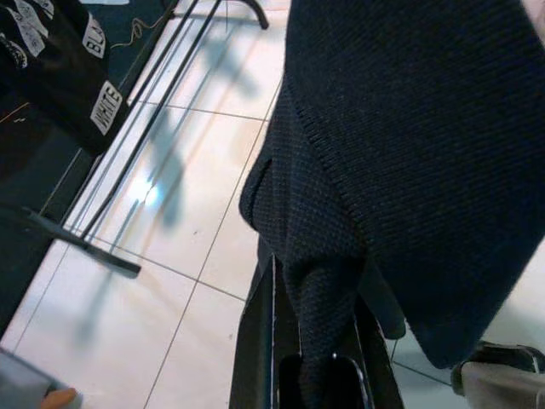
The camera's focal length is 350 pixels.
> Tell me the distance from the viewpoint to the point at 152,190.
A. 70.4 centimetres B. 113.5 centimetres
B
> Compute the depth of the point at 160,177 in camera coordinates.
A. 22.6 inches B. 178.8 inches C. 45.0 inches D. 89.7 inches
C
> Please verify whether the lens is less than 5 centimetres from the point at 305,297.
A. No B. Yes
A
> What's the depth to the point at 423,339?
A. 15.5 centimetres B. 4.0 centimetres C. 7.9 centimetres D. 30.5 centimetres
C
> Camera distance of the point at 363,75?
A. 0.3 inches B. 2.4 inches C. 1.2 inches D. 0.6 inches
B
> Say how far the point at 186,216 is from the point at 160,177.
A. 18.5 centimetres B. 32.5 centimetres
A
